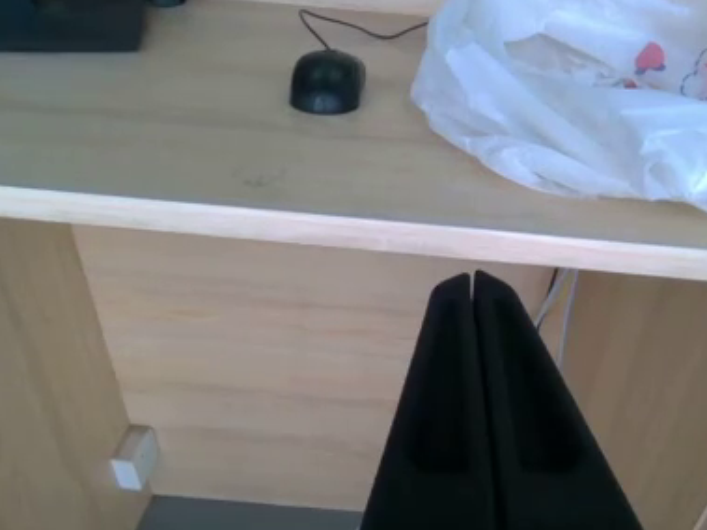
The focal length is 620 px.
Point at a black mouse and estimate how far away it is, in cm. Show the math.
Pixel: (327, 73)
Opposite edges: (291, 78), (362, 86)
Span in the image = √((362 - 291)² + (86 - 78)²) = 71 px
Actual span ≈ 4.9 cm
Distance from the camera = focal length × actual span / span in the image = 620 × 4.9 / 71 = 42.8 cm
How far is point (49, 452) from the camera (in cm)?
86.6
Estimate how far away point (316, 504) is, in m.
1.23
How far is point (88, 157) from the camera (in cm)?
35.5
